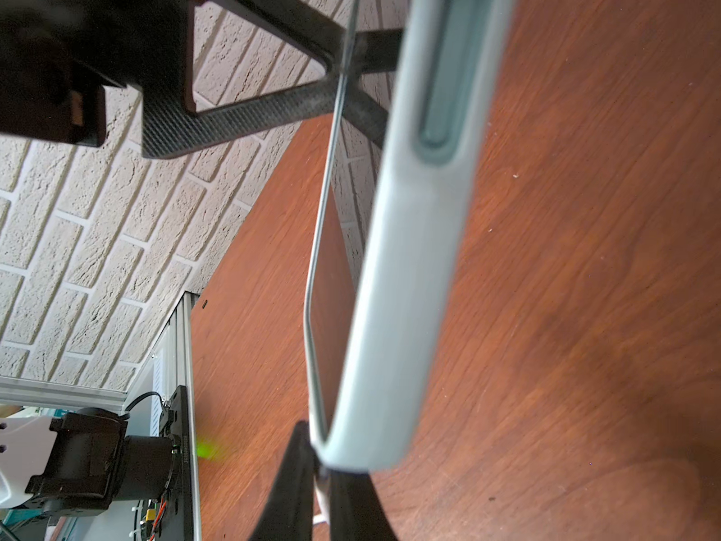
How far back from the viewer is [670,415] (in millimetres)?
132

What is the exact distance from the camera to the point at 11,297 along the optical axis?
0.437 meters

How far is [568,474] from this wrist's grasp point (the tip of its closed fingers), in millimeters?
114

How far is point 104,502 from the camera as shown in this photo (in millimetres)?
290

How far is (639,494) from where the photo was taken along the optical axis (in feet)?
0.425

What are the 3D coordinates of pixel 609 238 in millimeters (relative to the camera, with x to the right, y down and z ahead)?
(120, -15, 163)

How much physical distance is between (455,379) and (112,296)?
61.3cm

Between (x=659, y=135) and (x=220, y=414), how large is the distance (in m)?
0.419

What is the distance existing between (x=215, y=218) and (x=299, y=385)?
38.7 cm

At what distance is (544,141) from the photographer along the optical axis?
0.202 m

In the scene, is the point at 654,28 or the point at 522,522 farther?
the point at 654,28

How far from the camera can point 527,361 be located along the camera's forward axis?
16.7 cm

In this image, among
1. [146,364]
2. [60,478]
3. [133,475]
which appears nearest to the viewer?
[60,478]

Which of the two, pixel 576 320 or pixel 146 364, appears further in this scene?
pixel 146 364

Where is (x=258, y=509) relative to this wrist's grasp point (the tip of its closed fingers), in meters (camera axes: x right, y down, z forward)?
(-0.076, 0.139, 0.155)

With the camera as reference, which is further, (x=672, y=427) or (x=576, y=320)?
(x=576, y=320)

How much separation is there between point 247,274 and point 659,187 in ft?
1.314

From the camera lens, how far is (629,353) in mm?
145

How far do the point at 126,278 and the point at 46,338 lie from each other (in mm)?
182

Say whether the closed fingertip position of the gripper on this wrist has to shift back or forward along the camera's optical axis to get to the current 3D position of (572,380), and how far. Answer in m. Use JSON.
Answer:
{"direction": "forward", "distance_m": 0.058}

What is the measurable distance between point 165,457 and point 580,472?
0.409 m

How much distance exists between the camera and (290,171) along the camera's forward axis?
1.431ft

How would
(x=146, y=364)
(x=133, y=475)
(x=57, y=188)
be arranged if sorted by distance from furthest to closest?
(x=146, y=364) → (x=57, y=188) → (x=133, y=475)

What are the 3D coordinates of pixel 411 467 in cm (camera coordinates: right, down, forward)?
(2.9, 10.8, 18.5)

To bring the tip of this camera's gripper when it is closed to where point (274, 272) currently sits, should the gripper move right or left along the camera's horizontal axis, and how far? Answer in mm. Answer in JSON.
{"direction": "left", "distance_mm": 99}

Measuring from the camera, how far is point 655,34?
7.20 inches

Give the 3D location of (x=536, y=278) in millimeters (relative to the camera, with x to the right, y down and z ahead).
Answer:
(94, 4, 178)
